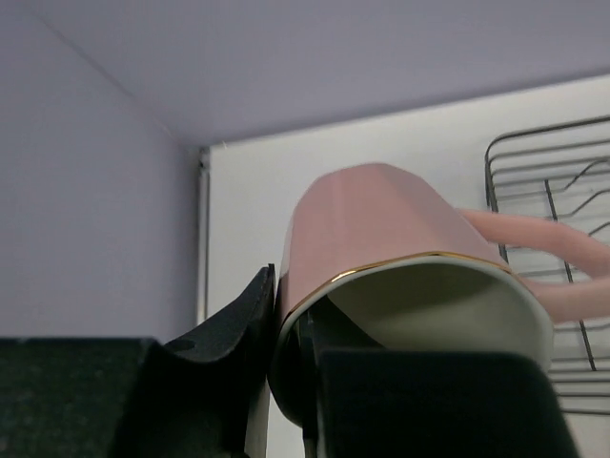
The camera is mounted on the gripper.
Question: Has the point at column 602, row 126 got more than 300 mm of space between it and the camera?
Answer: Yes

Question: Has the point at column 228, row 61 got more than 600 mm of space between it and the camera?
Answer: No

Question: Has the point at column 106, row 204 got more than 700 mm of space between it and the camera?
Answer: No

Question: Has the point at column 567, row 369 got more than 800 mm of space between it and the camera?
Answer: No

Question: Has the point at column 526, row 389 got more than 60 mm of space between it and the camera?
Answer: No

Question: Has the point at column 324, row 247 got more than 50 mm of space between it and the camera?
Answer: Yes

